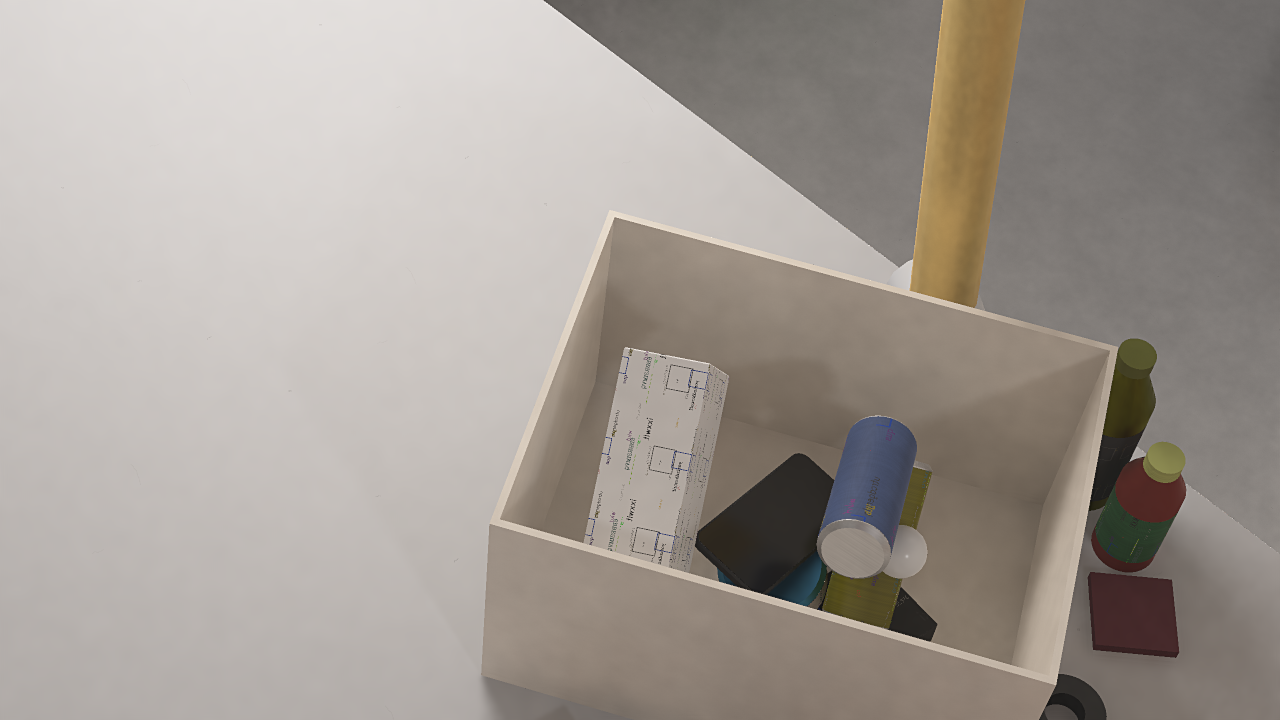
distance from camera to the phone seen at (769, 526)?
From where the picture was taken, the phone seen at (769, 526) is about 168 cm away.
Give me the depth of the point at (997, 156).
In this image, the depth of the point at (997, 156) is roughly 163 cm.
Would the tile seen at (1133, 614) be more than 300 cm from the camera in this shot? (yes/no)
no
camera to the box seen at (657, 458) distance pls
In camera coordinates, the box seen at (657, 458) has a depth of 157 cm.
